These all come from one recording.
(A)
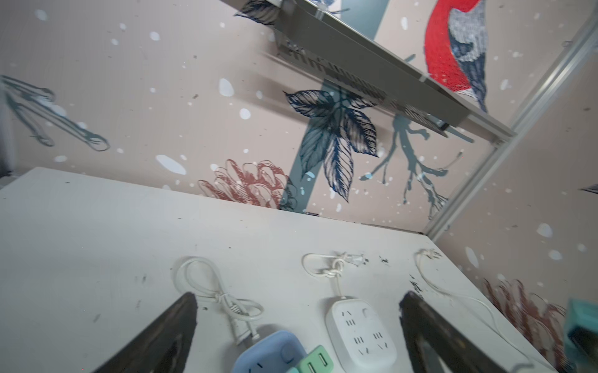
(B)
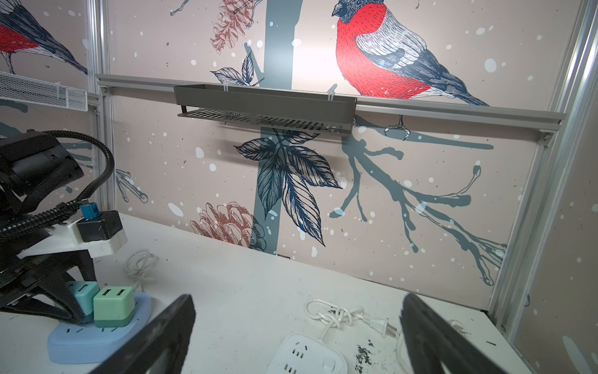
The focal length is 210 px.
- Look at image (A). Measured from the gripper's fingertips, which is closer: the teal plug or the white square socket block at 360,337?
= teal plug
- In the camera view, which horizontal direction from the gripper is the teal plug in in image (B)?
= left
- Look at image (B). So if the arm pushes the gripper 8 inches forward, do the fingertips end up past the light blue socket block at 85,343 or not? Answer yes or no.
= yes
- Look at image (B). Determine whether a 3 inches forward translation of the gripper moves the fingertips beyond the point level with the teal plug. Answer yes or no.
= no
